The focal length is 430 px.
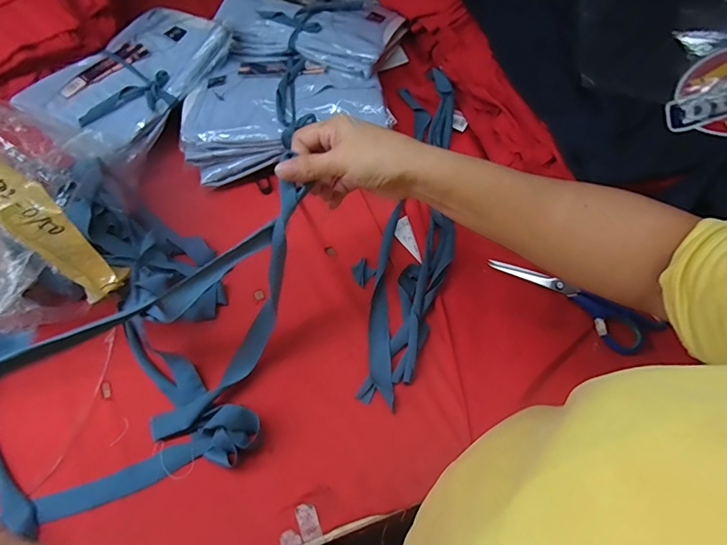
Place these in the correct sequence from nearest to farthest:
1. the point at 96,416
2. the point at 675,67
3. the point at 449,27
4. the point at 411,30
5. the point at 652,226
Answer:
1. the point at 652,226
2. the point at 96,416
3. the point at 675,67
4. the point at 449,27
5. the point at 411,30

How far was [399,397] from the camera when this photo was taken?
1.460ft

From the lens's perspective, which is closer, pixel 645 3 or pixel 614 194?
pixel 614 194

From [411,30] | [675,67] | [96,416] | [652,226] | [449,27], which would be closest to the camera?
[652,226]

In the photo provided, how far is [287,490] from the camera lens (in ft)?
1.366

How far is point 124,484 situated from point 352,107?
48.4 cm

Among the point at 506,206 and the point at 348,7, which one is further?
the point at 348,7

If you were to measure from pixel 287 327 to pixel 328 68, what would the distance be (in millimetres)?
352

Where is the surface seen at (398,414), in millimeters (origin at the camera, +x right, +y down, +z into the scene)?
(36, 145, 438)

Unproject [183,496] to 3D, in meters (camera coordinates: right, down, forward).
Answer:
(-0.175, 0.218, 0.416)

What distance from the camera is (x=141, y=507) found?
16.13 inches

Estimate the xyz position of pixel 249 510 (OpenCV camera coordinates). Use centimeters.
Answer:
(-11.0, 22.8, 41.0)

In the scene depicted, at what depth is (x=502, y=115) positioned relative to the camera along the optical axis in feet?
1.728

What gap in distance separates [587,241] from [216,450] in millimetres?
384

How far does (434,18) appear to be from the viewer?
609 mm

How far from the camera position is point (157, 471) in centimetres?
42.4

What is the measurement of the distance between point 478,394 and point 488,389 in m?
0.012

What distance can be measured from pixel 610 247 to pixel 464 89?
1.174ft

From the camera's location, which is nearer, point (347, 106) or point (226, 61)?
point (347, 106)

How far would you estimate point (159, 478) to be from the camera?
0.421 metres

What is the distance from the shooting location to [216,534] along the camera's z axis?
1.318 feet

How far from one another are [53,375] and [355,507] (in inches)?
14.07

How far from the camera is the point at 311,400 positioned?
1.473 feet
